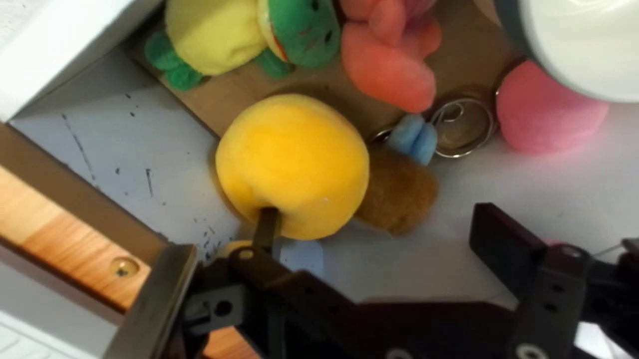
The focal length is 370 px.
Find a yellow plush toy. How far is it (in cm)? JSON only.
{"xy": [291, 155], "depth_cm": 14.0}
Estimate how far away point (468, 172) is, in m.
0.186
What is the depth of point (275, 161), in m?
0.140
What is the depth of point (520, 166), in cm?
17.1
